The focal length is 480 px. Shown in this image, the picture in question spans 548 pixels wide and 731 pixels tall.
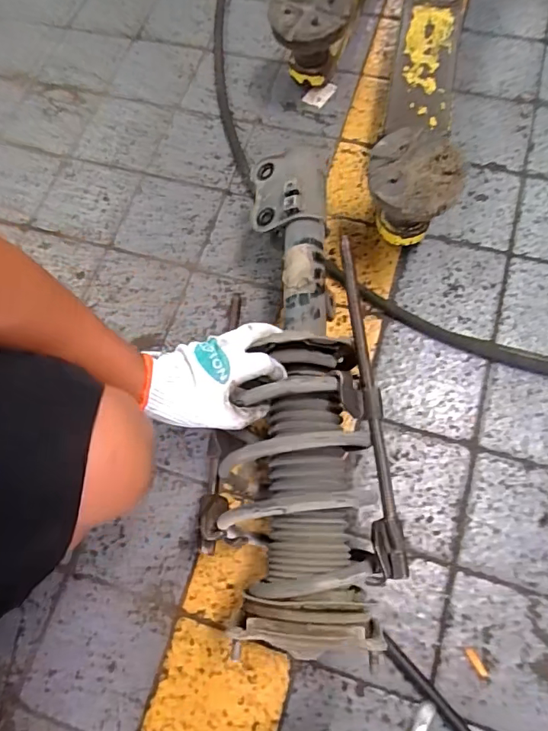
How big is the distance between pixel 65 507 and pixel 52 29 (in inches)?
44.11

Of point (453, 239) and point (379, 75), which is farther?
point (379, 75)

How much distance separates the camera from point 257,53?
0.889 metres

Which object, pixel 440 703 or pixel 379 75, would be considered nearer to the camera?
pixel 440 703

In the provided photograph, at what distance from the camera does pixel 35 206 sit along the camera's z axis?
2.803ft

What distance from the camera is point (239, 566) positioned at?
602 millimetres

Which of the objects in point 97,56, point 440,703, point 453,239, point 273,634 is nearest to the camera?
point 273,634

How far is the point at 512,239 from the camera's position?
0.729 meters

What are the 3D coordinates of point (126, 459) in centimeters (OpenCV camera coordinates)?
(-10.9, 7.0, 35.5)

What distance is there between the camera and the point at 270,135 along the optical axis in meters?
0.837

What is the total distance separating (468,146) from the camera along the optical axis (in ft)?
2.535

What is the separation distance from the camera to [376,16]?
2.882 feet

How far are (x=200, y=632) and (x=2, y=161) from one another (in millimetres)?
875

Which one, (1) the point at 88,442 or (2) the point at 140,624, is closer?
(1) the point at 88,442

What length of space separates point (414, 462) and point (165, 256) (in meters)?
0.495

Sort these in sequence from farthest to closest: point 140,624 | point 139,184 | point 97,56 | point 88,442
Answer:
point 97,56, point 139,184, point 140,624, point 88,442

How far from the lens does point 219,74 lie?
89.6 cm

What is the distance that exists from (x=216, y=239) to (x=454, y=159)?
1.198ft

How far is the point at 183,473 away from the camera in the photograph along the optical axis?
0.646 metres

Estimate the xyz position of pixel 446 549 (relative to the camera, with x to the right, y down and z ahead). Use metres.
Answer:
(0.214, 0.228, 0.594)

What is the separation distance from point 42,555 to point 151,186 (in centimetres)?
66.1

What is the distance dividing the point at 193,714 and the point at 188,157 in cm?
82.5

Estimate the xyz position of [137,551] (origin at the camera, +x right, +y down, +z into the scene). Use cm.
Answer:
(-17.6, 23.9, 61.7)
